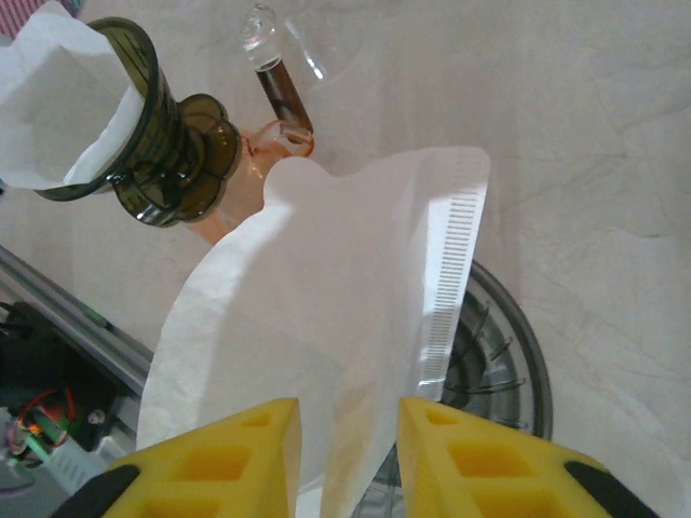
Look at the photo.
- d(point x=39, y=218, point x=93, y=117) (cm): 31.3
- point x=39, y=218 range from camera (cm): 49.6
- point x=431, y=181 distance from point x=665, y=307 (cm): 22.4
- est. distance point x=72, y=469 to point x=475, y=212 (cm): 47.1
